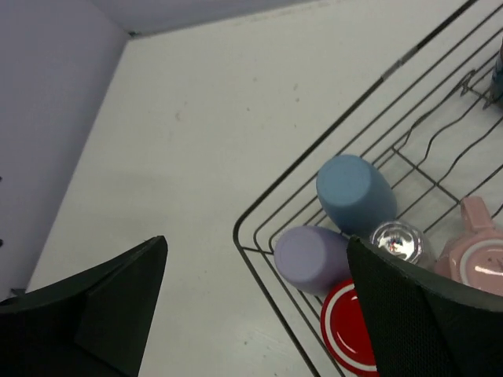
The pink mug would fall on which page of a book spread, left or right, if the image is printed mirrored?

Left

If the camera pans steadily, which direction, right or left, keeps the dish rack at (434, 140) in view the longest?

Right

Would the pink mug survive a crop that discards everything to the left of the gripper?

Yes

